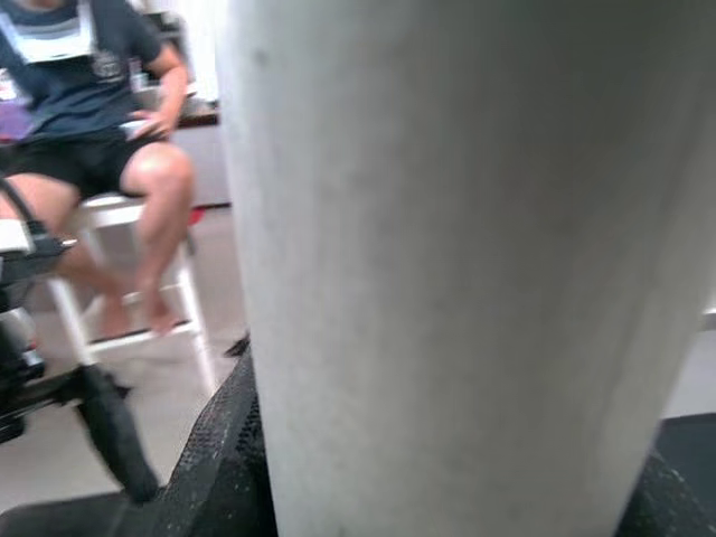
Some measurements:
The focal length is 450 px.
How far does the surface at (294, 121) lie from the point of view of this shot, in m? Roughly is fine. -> ~0.04m
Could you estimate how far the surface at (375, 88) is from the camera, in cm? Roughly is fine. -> ~4cm
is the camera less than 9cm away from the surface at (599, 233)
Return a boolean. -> true
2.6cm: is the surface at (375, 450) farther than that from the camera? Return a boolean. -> true
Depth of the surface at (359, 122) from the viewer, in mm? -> ~40mm
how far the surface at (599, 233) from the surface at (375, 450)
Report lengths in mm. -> ~34mm
